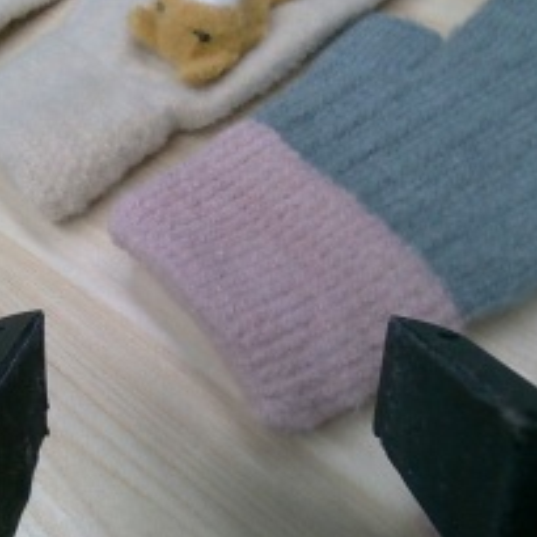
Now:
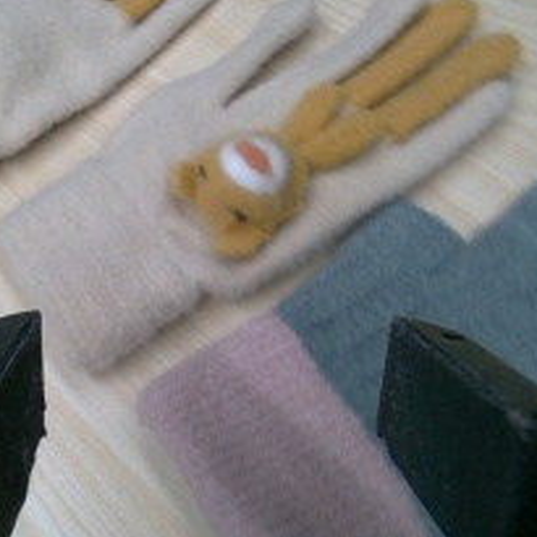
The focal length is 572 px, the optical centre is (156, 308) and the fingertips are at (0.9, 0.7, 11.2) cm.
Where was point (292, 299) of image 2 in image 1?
[266, 106]
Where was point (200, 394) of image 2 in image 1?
[175, 196]
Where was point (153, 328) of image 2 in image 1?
[122, 162]
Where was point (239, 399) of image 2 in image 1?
[219, 196]
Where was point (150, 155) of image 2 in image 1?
[107, 14]
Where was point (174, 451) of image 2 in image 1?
[151, 252]
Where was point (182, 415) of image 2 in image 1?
[157, 216]
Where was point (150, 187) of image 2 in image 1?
[110, 40]
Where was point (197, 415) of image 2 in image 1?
[174, 215]
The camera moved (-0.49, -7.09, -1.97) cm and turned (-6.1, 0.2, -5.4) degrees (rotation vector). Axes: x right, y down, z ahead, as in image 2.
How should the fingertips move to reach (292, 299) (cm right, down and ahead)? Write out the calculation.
Match in image 1: (266, 106)
Lens distortion: small
Without the rotation = (266, 106) rotated by (6.1, -0.2, 5.4) degrees = (291, 47)
Disparity in y = 47 − 299 = -252 px
Pixels from centre = 47 − 308 = -261 px
Depth = (focal length × move down − pixels from centre × move ahead) / disparity = (572 × (-7.09) − (-261) × (-1.97)) / (-252) = (-4055.48 − 514.17) / (-252) = -4569.65 / (-252) = 18.1 cm
Right of the camera = (x − centre x) × depth / focal length = (292 − 156) × 18.1 / 572 = 4.3 cm
Down from the camera = (y − centre y) × depth / focal length = (299 − 308) × 18.1 / 572 = -0.3 cm
Offset = (right, down, depth) − fingertips = (4.3, -0.3, 18.1) − (0.9, 0.7, 11.2) = (3.4, -1.0, 6.9) cm
Between the fingers? no
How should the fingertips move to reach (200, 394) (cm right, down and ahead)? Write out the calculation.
Match in image 1: (175, 196)
Lens distortion: small
Without the rotation = (175, 196) rotated by (6.1, -0.2, 5.4) degrees = (187, 134)
Disparity in y = 134 − 394 = -260 px
Pixels from centre = 134 − 308 = -174 px
Depth = (focal length × move down − pixels from centre × move ahead) / disparity = (572 × (-7.09) − (-174) × (-1.97)) / (-260) = (-4055.48 − 342.78) / (-260) = -4398.26 / (-260) = 16.9 cm
Right of the camera = (x − centre x) × depth / focal length = (200 − 156) × 16.9 / 572 = 1.3 cm
Down from the camera = (y − centre y) × depth / focal length = (394 − 308) × 16.9 / 572 = 2.5 cm
Offset = (right, down, depth) − fingertips = (1.3, 2.5, 16.9) − (0.9, 0.7, 11.2) = (0.4, 1.8, 5.7) cm
Between the fingers? no
